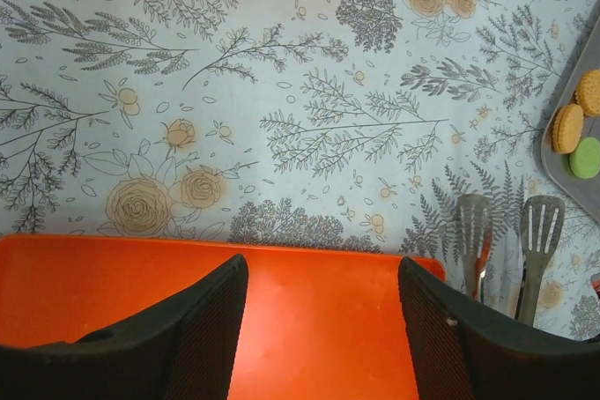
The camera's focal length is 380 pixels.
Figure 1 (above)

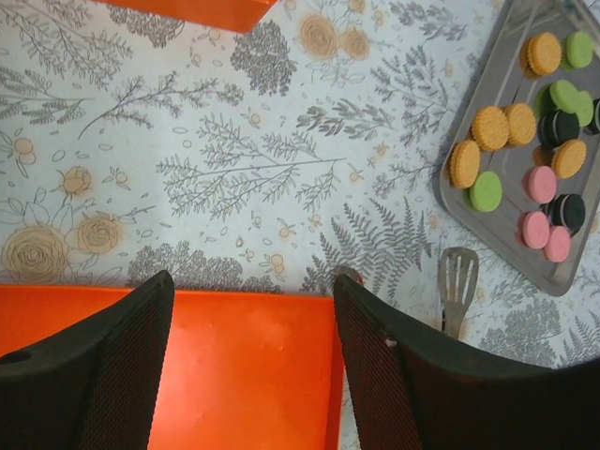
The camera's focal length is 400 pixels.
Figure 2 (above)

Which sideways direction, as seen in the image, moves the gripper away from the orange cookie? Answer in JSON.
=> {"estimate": "left"}
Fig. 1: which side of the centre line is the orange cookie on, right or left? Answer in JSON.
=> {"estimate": "right"}
